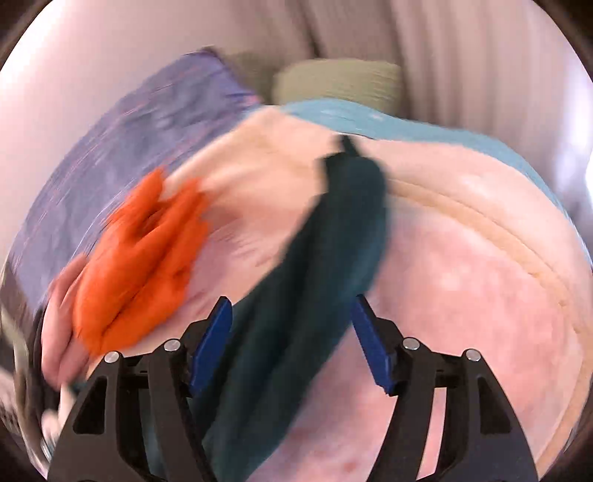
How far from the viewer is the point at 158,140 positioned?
29.18 inches

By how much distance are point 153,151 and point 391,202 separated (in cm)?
92.1

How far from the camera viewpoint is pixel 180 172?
49.6 centimetres

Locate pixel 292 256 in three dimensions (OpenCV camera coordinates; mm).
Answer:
(-3, 9, 174)

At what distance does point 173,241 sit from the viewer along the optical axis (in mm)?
261

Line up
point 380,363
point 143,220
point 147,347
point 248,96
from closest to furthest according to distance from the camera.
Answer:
point 380,363 → point 147,347 → point 143,220 → point 248,96

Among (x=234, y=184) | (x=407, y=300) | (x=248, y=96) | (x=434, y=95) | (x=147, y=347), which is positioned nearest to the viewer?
(x=407, y=300)

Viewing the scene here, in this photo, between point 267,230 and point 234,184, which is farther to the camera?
point 234,184

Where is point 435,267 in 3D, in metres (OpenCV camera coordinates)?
(0.113, 0.018, 0.162)

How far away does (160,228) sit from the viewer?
247 mm

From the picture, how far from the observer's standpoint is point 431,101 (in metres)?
0.584

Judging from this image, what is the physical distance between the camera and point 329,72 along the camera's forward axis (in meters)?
0.603

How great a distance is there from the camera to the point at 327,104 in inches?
23.23

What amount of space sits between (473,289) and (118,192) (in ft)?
3.478

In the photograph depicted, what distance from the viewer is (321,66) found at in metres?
0.624

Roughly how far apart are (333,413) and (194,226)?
0.903 ft

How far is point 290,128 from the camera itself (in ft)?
1.743

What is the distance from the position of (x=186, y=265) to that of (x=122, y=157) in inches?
32.59

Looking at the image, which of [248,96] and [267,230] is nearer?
[267,230]

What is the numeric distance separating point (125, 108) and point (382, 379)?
3.879ft

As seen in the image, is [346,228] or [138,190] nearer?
[346,228]

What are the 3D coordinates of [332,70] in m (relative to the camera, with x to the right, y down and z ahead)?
(0.119, -0.583, 0.594)

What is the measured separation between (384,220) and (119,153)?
1028 millimetres
